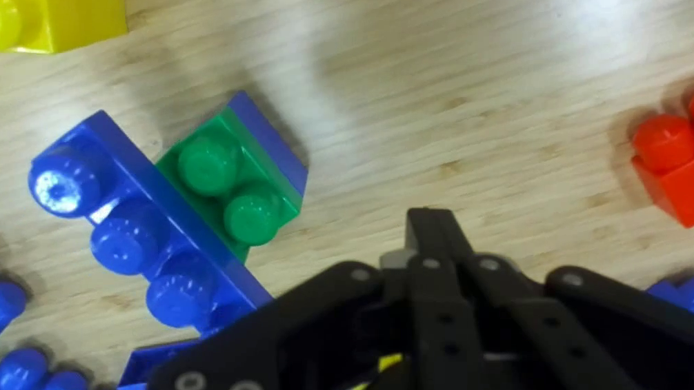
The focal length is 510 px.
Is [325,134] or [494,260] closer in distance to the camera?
[494,260]

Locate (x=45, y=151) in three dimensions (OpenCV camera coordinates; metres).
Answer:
(-0.113, -0.016, 0.190)

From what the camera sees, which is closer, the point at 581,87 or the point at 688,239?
the point at 581,87

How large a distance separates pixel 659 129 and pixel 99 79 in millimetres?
306

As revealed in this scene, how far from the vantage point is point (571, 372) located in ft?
0.275

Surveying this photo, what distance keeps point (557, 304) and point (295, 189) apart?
0.173 meters

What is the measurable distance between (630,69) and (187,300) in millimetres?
257

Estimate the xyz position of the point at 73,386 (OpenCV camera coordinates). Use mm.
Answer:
(-188, 132, 351)

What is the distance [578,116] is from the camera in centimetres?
29.0

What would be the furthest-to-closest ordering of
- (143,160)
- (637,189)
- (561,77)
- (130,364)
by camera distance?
(130,364)
(637,189)
(561,77)
(143,160)

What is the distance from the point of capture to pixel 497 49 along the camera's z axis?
0.896ft

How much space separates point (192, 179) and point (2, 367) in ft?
0.758

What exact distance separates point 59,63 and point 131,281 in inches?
5.69

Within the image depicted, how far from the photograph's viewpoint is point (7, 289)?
32.4cm

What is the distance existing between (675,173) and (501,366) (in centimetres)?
22.8

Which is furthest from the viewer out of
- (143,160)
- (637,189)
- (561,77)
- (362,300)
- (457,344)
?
(637,189)

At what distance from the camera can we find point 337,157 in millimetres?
301

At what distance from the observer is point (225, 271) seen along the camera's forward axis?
0.218m

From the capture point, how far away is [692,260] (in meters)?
0.330

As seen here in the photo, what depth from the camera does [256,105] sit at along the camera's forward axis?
28.7 centimetres

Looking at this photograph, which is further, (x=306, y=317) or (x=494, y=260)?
(x=494, y=260)

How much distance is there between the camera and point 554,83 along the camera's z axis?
281 millimetres

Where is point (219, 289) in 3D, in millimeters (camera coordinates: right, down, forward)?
(-55, 40, 216)
